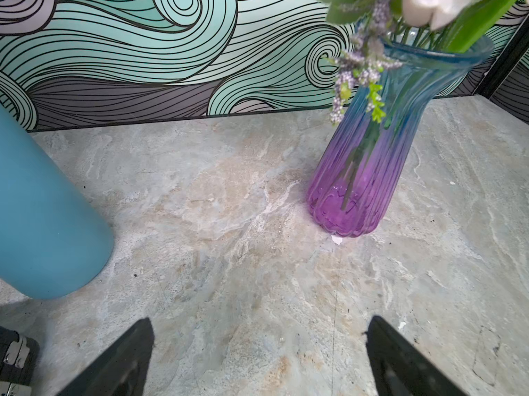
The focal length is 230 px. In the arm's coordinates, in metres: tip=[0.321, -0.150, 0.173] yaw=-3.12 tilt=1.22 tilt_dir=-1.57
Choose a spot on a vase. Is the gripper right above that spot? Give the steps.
Vase: pixel (357, 174)
Where the gripper would land: (253, 382)
Error right in the image ≈ 0.108 m
Error up in the image ≈ 0.156 m
Image right, in the arm's axes = (cos(yaw), sin(yaw)) = (cos(-3.12), sin(-3.12)) = (-1.000, -0.022)
Image up, in the arm's axes = (-sin(yaw), cos(yaw)) = (0.022, -1.000)
Move = error right * image right + error up * image up = 0.108 * (-1.000, -0.022) + 0.156 * (0.022, -1.000) = (-0.105, -0.158) m
Target = tip + move = (0.321, -0.150) + (-0.105, -0.158) = (0.216, -0.308) m
Distance to move = sqrt((-0.105)^2 + (-0.158)^2) = 0.190 m
Lined up (within 0.02 m)? 0.190 >= 0.02, so no
